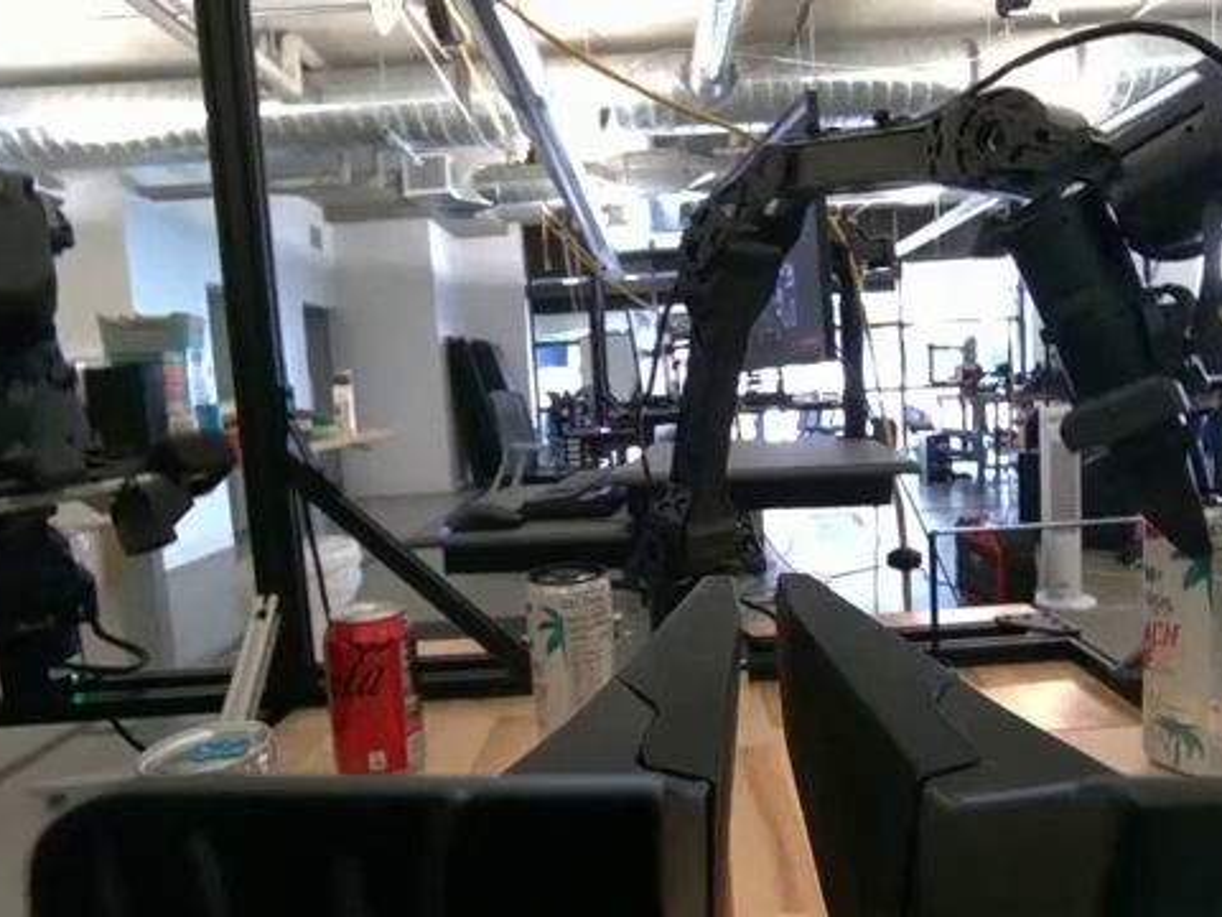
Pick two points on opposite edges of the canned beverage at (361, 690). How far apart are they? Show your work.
True size ≈ 5.8 cm
Edges: (330, 694), (413, 684)
Size in pixels = √((413 - 330)² + (694 - 684)²) = 84 px
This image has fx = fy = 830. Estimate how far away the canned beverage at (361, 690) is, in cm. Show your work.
Depth = focal length × true size / size in pixels = 830 × 5.8 / 84 = 57.3 cm
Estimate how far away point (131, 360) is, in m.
2.250
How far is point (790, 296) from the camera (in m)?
1.229
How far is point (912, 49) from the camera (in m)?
4.164
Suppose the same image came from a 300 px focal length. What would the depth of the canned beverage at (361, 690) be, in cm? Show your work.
Depth = focal length × true size / size in pixels = 300 × 5.8 / 84 = 20.7 cm
